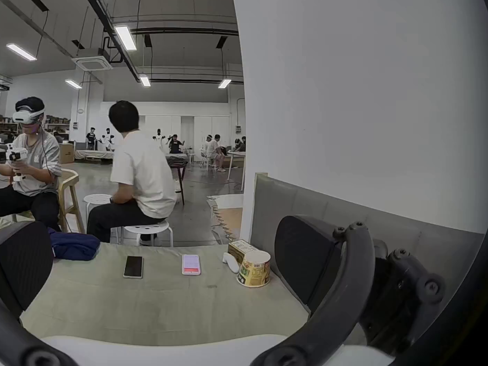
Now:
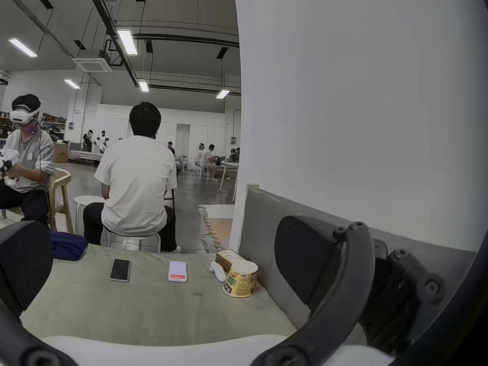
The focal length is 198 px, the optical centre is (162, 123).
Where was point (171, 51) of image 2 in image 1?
[170, 44]
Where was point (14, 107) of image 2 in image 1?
[16, 109]
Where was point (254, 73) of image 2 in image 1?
[255, 61]
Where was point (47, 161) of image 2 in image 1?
[53, 162]
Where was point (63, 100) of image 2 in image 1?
[66, 101]
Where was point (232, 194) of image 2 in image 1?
[241, 184]
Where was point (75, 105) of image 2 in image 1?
[78, 105]
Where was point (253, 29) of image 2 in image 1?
[251, 16]
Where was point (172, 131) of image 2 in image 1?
[176, 123]
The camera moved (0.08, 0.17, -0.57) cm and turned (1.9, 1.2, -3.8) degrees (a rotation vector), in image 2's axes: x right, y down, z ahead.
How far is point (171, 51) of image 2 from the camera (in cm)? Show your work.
Same point in image 1: (170, 44)
Lens distortion: small
Without the rotation = (170, 44) rotated by (-1.9, -1.2, 3.8) degrees = (171, 52)
Disparity in y = 52 − 51 = 1 px, too small to triangulate
Depth ≈ 827.9 cm
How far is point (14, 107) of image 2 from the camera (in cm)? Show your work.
Same point in image 1: (16, 109)
Lens distortion: too large to triangulate
Depth ≈ 111.9 cm
